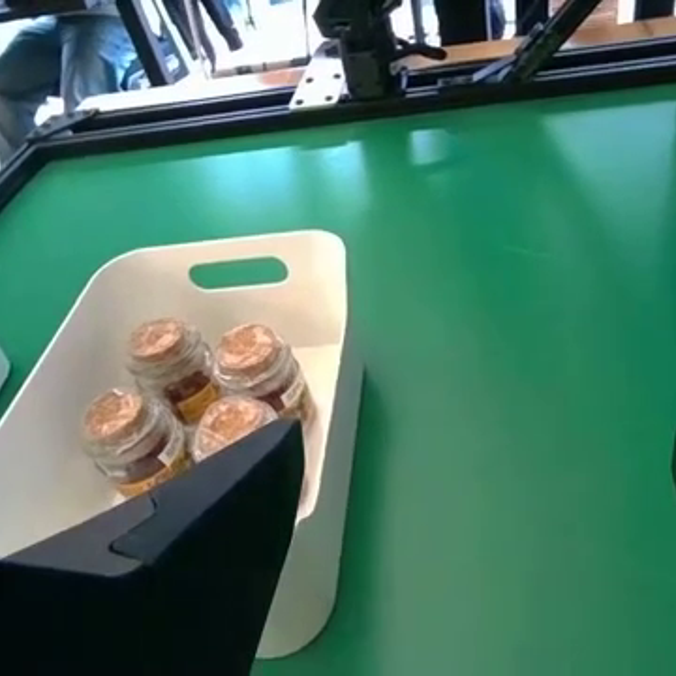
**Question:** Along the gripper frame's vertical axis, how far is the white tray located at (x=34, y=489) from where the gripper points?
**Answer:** down by 9.6cm

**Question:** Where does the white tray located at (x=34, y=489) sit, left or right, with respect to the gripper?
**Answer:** left

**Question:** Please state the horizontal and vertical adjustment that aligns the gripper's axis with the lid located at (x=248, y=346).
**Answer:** left by 9.3cm; down by 4.6cm

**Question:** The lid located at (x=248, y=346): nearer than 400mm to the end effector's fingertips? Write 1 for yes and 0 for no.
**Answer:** 1

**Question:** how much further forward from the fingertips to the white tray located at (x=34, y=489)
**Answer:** around 13.1cm

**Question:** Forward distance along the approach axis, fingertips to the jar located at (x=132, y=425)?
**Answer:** around 14.5cm

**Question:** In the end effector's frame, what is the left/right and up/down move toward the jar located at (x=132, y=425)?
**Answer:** left by 13.9cm; down by 7.1cm

